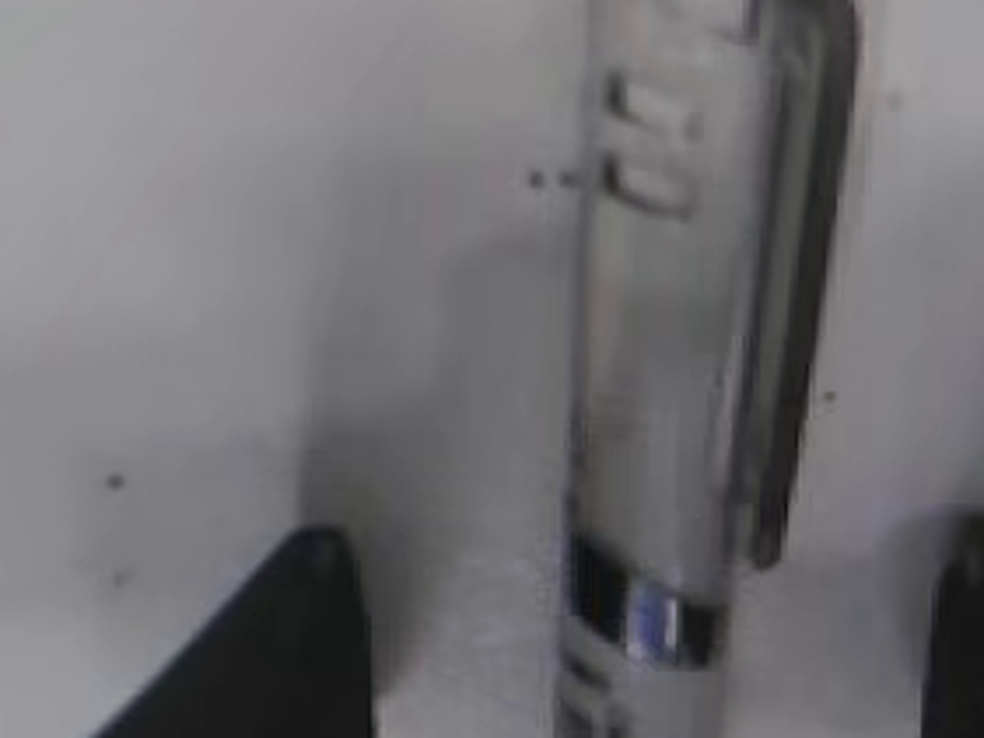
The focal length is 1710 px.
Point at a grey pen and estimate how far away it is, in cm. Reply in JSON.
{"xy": [723, 61], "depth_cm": 9.4}
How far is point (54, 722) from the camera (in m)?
0.127
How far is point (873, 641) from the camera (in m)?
0.122
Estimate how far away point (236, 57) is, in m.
0.104
